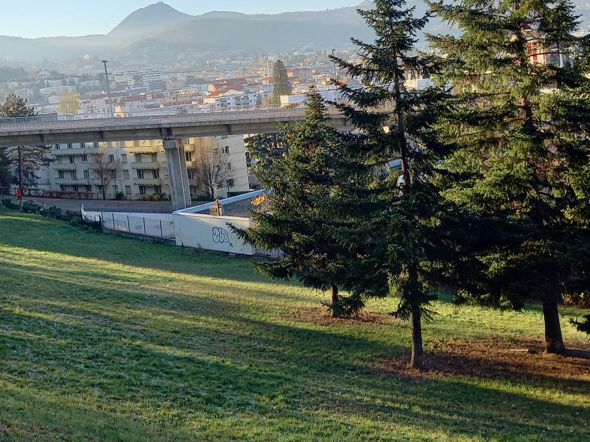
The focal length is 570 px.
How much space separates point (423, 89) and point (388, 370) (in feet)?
23.4

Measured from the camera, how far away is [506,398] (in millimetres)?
13478

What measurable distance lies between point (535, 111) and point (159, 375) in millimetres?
11175

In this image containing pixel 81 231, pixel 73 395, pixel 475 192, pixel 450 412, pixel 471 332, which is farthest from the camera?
pixel 81 231

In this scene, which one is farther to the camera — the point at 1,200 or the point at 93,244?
the point at 1,200

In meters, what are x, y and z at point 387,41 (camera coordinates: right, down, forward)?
(2.27, -4.41, 13.67)

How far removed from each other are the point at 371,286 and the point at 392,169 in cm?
321

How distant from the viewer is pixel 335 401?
12365mm

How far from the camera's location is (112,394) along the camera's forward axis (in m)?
10.9

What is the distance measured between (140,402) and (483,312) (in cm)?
1591

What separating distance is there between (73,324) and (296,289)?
12663mm

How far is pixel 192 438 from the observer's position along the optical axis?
30.7ft

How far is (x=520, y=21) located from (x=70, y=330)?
552 inches

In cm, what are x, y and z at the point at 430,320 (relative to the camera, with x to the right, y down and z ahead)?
(350, 252, 1537)

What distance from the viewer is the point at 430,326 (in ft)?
66.2

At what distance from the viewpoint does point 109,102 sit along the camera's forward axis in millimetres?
67467

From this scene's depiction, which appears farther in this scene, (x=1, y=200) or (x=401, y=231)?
(x=1, y=200)

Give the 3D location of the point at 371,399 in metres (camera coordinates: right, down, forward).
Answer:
(1.62, 3.74, 12.75)

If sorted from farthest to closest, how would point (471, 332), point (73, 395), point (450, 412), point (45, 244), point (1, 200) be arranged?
1. point (1, 200)
2. point (45, 244)
3. point (471, 332)
4. point (450, 412)
5. point (73, 395)

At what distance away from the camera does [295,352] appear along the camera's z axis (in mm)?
16076

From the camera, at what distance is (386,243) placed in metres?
14.1

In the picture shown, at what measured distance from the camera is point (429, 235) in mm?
14569

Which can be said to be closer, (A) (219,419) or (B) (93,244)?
(A) (219,419)
